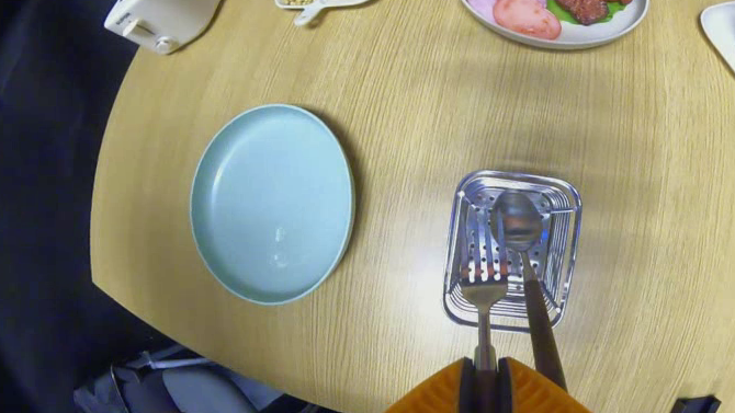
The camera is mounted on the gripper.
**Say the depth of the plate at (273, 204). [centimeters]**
around 35.7 centimeters

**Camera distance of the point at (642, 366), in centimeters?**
around 21.9 centimeters

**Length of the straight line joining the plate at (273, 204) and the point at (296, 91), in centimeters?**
around 13.6 centimeters

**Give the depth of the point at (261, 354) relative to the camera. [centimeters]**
around 36.6 centimeters

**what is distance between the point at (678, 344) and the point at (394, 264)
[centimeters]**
around 27.7 centimeters

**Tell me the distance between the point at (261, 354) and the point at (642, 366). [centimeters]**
around 39.1 centimeters

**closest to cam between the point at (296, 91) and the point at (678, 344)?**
the point at (678, 344)

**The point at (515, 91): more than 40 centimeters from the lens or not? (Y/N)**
N

